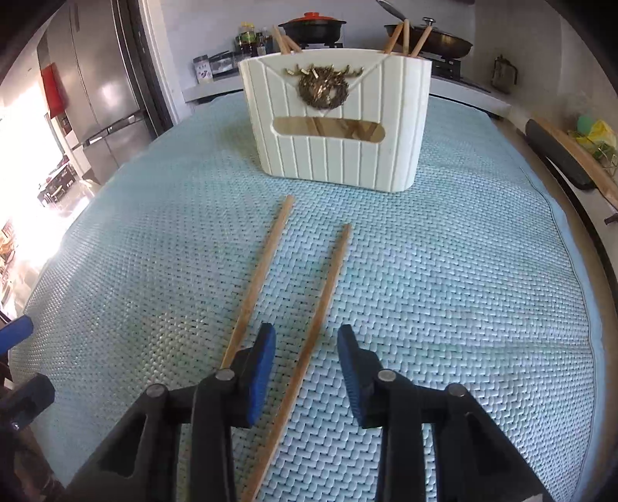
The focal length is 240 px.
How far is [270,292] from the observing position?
0.499 feet

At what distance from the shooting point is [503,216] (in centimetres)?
17.4

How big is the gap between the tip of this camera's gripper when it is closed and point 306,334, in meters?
0.004

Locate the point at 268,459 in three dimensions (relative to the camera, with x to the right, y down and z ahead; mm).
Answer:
(-19, 98, 91)

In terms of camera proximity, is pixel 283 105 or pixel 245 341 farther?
pixel 283 105

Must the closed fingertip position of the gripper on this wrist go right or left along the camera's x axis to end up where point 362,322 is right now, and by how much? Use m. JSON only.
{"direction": "right", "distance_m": 0.033}

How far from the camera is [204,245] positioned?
18.5 centimetres

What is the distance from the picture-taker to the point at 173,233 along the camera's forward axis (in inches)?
7.84

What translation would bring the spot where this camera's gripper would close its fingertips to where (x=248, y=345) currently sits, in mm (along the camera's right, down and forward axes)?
(-34, 9, 2)

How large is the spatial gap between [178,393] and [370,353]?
0.077 meters

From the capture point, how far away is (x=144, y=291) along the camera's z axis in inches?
6.42

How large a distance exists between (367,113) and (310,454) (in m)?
0.219

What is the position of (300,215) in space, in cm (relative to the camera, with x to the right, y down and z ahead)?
(-0.4, -4.2, 18.8)

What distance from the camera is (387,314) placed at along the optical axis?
0.135m

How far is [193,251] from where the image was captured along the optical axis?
0.182 meters

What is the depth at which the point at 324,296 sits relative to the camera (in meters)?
0.146

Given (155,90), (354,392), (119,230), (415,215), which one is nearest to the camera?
(354,392)

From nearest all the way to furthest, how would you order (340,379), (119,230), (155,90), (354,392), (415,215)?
1. (354,392)
2. (340,379)
3. (415,215)
4. (119,230)
5. (155,90)

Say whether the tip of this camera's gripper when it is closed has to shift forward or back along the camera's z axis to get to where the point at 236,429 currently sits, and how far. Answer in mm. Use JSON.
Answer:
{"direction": "back", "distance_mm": 27}

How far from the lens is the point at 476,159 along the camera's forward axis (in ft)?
0.781

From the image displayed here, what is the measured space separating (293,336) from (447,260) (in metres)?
0.121

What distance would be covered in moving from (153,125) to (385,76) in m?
0.910

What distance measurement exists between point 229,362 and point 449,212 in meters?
0.209

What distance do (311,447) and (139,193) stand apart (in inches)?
13.79

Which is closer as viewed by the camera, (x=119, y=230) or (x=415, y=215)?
(x=415, y=215)

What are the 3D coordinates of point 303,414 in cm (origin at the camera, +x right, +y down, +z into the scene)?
(-0.1, 7.7, 10.6)

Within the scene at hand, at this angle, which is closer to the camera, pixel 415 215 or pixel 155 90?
pixel 415 215
